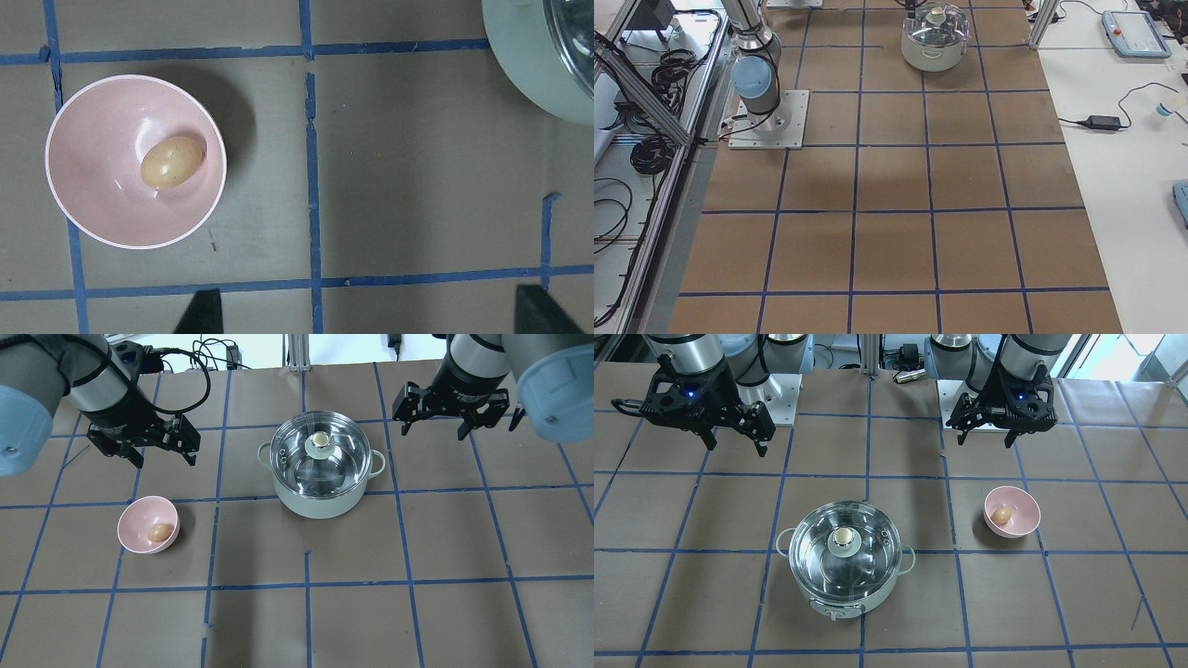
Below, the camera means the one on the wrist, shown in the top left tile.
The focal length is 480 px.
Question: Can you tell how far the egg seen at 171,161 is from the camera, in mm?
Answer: 430 millimeters.

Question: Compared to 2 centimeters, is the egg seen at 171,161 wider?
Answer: Yes.

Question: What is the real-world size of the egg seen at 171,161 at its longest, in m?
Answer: 0.063 meters.

